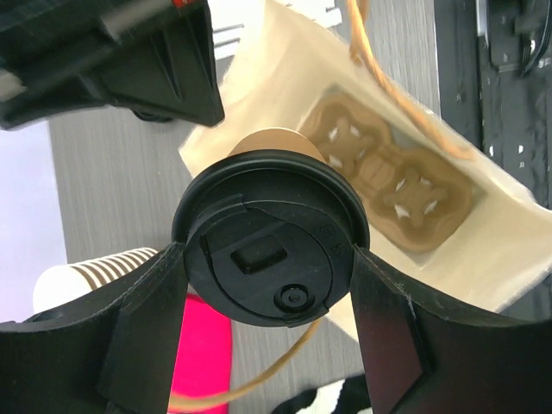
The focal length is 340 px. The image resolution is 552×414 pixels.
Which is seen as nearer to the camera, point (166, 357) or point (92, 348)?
point (92, 348)

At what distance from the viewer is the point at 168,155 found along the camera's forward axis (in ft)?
1.848

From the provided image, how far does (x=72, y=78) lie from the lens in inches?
5.23

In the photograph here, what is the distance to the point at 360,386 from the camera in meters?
0.469

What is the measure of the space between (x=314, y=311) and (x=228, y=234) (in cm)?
5.4

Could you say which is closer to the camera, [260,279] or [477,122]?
[260,279]

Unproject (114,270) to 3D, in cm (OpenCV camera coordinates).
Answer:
(-19.2, 7.3, 39.7)

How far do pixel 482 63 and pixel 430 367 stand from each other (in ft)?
1.403

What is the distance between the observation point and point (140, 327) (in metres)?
0.086

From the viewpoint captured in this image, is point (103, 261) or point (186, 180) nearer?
point (103, 261)

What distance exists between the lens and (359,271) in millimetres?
122

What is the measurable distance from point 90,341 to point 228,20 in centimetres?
52.5

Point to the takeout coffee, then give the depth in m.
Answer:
(289,219), 0.130 m

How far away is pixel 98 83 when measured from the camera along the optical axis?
5.56 inches

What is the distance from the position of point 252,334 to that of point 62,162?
49.8cm

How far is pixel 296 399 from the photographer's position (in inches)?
20.09

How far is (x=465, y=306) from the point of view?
0.078m

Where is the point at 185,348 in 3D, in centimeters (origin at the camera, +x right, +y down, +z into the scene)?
(-15.1, 23.2, 56.1)

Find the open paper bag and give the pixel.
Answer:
(491,241)
